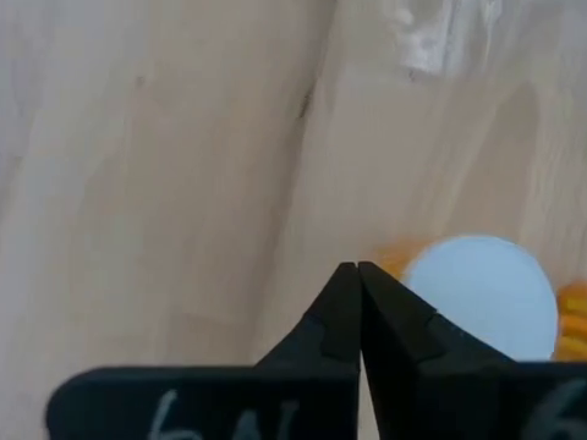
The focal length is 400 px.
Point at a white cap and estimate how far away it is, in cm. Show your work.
Pixel: (475, 275)
Endpoints: (427, 248), (556, 328)
Size in pixels = sqrt((556 - 427)^2 + (328 - 248)^2) = 152 px
Real size ≈ 4.1 cm
Distance from the camera = focal length * real size / size in pixels = 400 * 4.1 / 152 = 10.8 cm
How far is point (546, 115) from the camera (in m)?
0.179
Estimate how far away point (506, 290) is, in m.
0.105
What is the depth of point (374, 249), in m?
0.171
